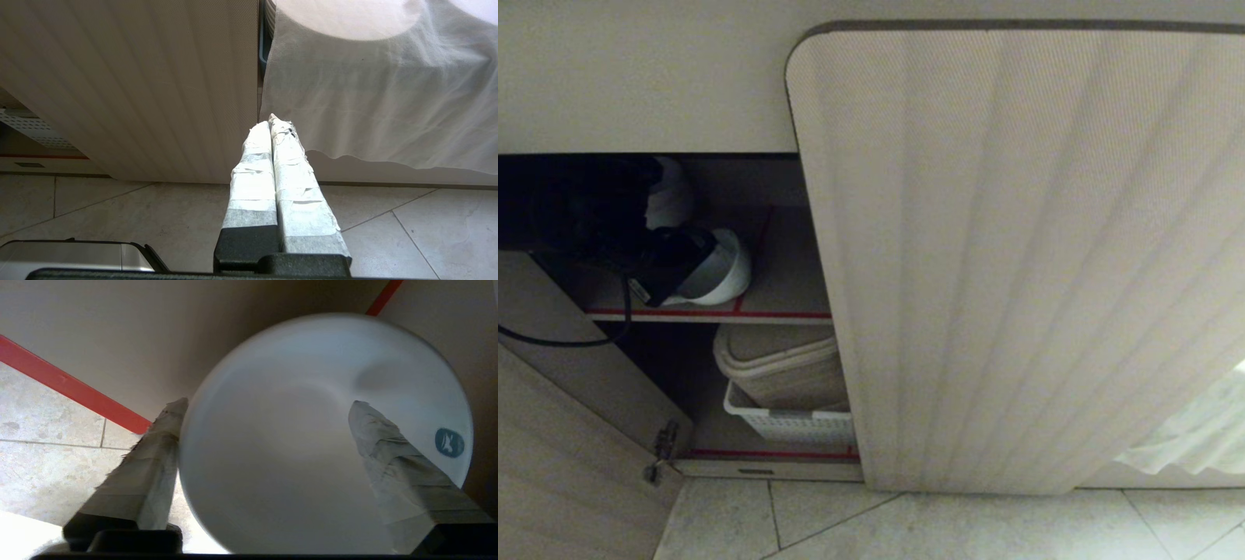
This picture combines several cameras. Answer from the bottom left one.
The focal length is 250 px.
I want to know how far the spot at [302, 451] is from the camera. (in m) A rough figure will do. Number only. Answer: 0.17
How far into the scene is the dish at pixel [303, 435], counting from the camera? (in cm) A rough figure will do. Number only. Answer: 16
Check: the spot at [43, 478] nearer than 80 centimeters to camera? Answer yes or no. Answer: yes
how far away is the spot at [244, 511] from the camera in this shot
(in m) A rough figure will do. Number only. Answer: 0.15
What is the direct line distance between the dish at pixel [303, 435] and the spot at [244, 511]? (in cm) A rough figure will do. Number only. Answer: 6
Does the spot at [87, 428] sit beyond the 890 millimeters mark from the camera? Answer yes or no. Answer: no
